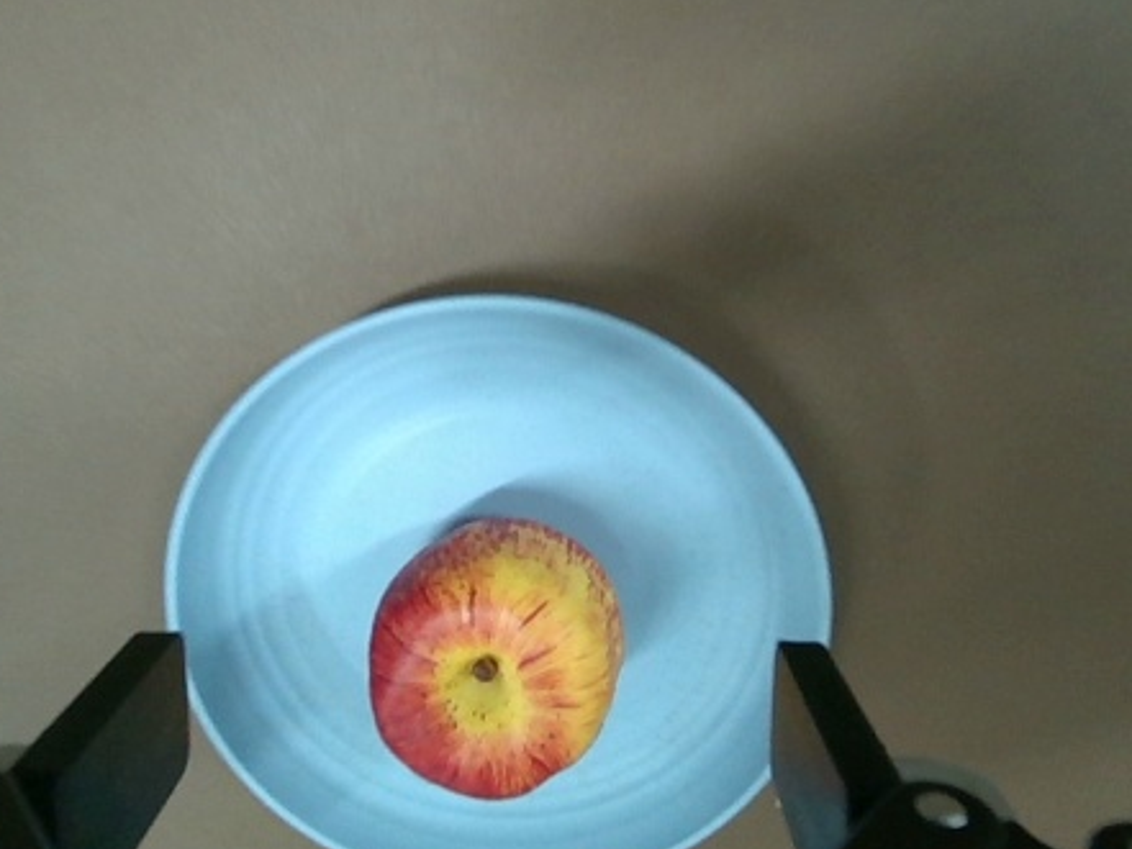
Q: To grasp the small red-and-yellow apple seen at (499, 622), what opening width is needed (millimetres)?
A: 67 millimetres
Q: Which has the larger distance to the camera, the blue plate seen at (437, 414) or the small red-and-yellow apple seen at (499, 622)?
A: The blue plate
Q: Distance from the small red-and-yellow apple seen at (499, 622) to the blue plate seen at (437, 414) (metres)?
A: 0.068 metres
